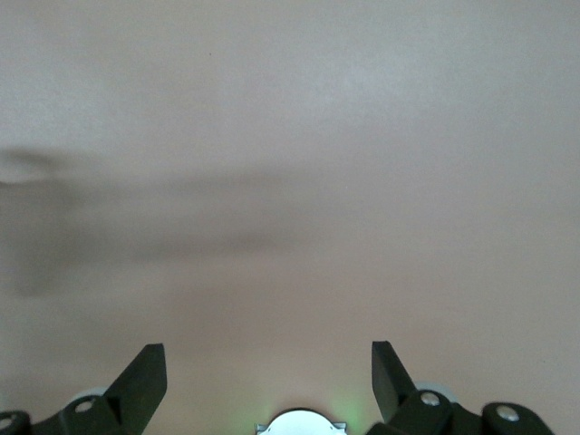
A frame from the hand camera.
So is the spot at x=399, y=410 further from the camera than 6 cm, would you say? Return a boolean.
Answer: true
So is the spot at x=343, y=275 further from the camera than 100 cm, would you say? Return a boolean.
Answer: false
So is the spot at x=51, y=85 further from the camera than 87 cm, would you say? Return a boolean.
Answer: false
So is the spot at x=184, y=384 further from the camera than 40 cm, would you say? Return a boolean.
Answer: true
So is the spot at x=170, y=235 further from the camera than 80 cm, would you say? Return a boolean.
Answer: false
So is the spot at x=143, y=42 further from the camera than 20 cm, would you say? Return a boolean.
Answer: true
